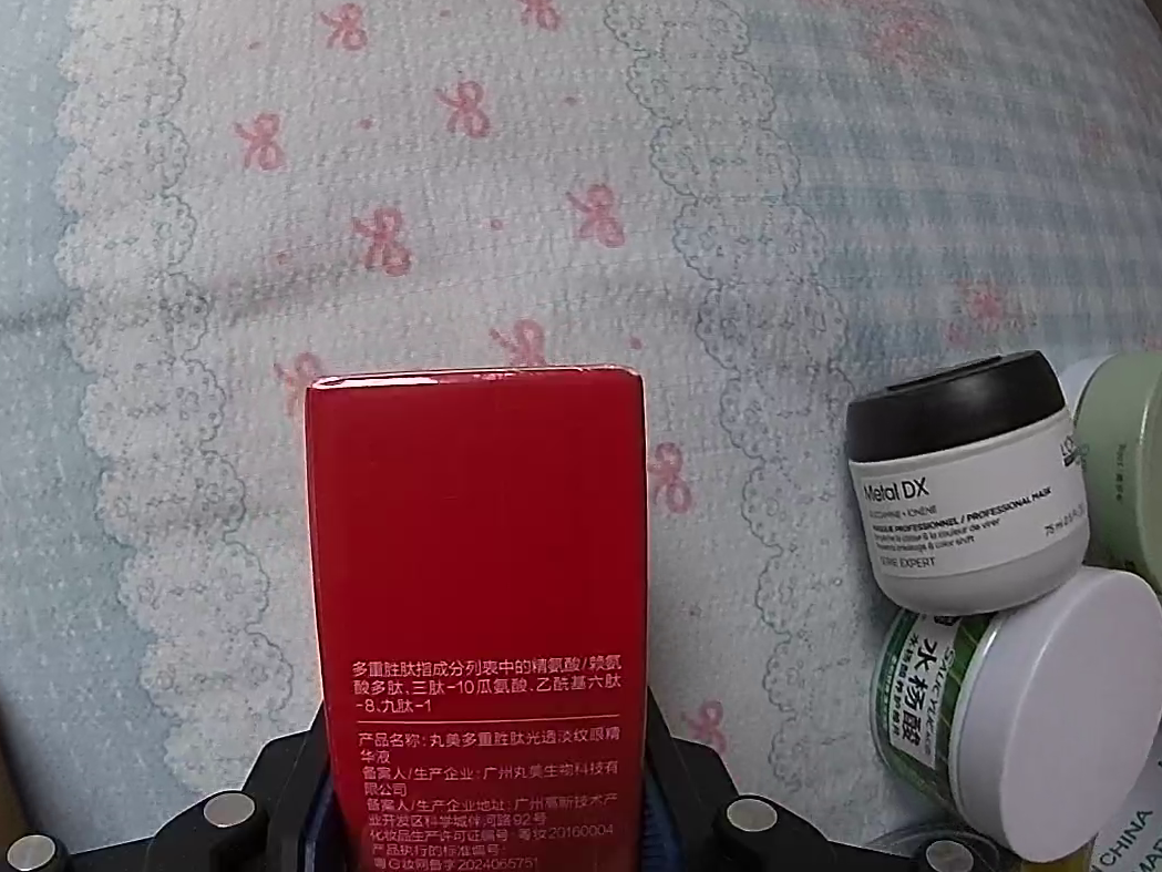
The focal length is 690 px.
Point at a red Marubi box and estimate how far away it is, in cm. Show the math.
Position in the image: (477, 634)
Endpoints: (322, 707), (645, 697)
Span in the image = sqrt((645 - 322)^2 + (707 - 697)^2) = 323 px
Real span: about 3.9 cm
Depth = focal length * real span / span in the image = 690 * 3.9 / 323 = 8.3 cm
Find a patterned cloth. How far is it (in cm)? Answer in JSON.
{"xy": [381, 112], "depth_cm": 13.7}
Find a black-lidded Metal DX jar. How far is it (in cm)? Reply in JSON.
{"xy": [964, 499], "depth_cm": 10.7}
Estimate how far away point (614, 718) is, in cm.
7.8
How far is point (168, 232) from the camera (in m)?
0.136
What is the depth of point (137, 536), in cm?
14.1
